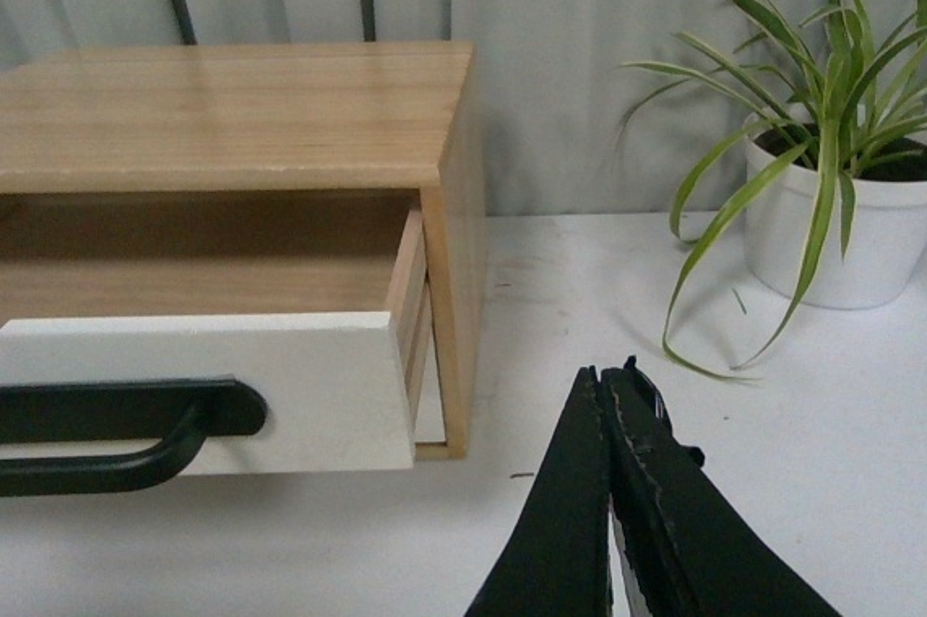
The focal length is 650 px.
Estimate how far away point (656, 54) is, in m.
0.608
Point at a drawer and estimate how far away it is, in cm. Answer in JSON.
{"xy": [294, 293], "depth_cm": 36.8}
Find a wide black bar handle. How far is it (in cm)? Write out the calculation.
Location: (179, 413)
Opposite edges: (130, 383), (134, 489)
Apparent span = sqrt((134 - 130)^2 + (489 - 383)^2) = 106 px
Actual span ≈ 3.9 cm
Distance from the camera = focal length * actual span / apparent span = 650 * 3.9 / 106 = 23.9 cm
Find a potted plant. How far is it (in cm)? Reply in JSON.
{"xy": [885, 142], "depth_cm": 52.2}
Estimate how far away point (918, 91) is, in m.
0.538
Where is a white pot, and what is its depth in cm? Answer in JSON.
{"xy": [896, 215], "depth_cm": 49.7}
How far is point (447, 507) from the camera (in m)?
0.394
